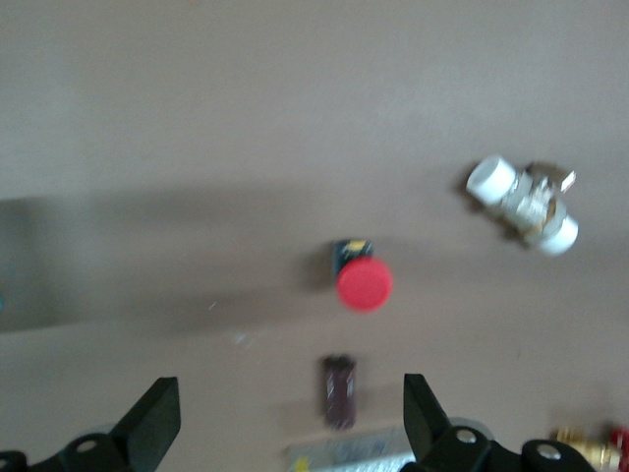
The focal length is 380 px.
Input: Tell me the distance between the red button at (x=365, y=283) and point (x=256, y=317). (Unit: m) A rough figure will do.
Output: 0.12 m
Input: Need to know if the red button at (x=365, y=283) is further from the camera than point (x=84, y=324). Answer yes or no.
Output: no
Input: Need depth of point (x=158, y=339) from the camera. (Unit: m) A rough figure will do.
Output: 0.34 m
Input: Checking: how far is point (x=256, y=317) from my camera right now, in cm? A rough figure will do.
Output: 34 cm
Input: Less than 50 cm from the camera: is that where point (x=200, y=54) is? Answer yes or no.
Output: yes
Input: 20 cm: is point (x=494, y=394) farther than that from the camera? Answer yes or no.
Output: yes
